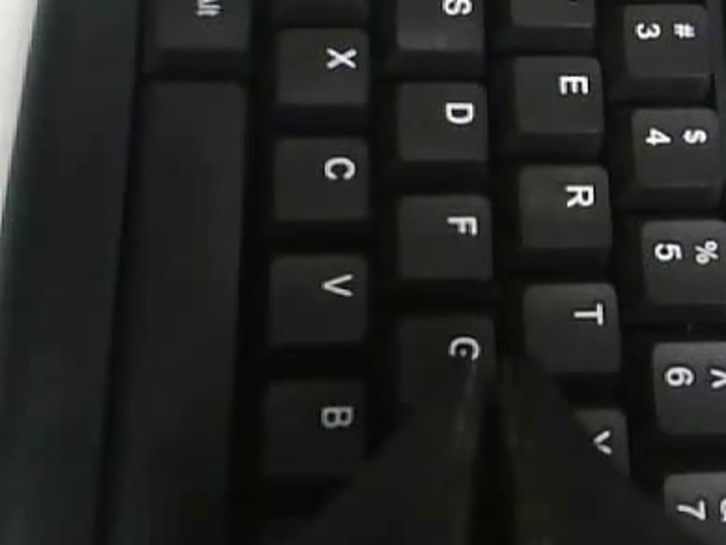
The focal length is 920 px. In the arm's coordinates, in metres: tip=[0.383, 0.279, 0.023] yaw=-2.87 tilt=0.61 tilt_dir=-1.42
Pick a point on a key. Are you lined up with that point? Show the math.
Key: at (198, 17)
Going straight down, the gripper lands at: (477, 469)
Gap right in the picture ~ -0.045 m
Gap up in the picture ~ 0.070 m
Picture right, in the arm's axes = (cos(yaw), sin(yaw)) = (cos(-2.87), sin(-2.87)) = (-0.963, -0.268)
Picture up, in the arm's axes = (-sin(yaw), cos(yaw)) = (0.268, -0.963)
Move = gap right * picture right + gap up * picture up = -0.045 * (-0.963, -0.268) + 0.070 * (0.268, -0.963) = (0.062, -0.055) m
New position = tip + move = (0.383, 0.279) + (0.062, -0.055) = (0.445, 0.224) m
Length of the move = sqrt(0.062**2 + (-0.055)**2) = 0.083 m
Lined up (within 0.02 m)? 0.083 >= 0.02, so no
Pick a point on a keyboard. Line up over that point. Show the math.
Keyboard: at (413, 92)
Going straight down, the gripper lands at: (477, 469)
Gap right in the picture ~ -0.011 m
Gap up in the picture ~ 0.058 m
Picture right, in the arm's axes = (cos(yaw), sin(yaw)) = (cos(-2.87), sin(-2.87)) = (-0.963, -0.268)
Picture up, in the arm's axes = (-sin(yaw), cos(yaw)) = (0.268, -0.963)
Move = gap right * picture right + gap up * picture up = -0.011 * (-0.963, -0.268) + 0.058 * (0.268, -0.963) = (0.026, -0.053) m
New position = tip + move = (0.383, 0.279) + (0.026, -0.053) = (0.409, 0.226) m
Length of the move = sqrt(0.026**2 + (-0.053)**2) = 0.059 m
Lined up before the move (within 0.02 m)? 0.059 >= 0.02, so no
